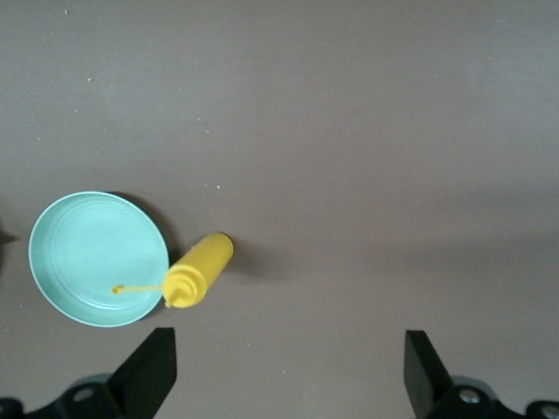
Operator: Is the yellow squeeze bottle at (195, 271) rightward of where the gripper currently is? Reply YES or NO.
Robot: NO.
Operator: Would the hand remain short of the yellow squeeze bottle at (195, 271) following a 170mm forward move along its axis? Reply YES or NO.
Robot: YES.
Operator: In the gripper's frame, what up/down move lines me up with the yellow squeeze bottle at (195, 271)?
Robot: 50mm down.
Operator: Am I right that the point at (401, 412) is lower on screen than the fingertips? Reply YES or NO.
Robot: YES.
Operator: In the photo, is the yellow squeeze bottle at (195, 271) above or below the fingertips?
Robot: Above.
